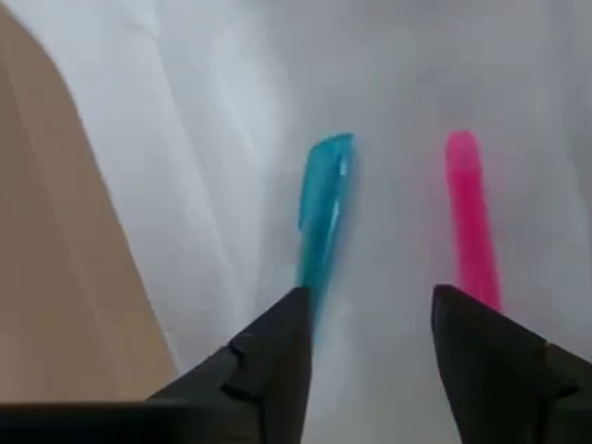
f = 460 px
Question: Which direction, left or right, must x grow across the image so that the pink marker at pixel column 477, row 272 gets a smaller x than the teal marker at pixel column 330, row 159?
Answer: left

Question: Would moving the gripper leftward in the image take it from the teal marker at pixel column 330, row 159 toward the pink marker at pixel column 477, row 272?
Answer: no

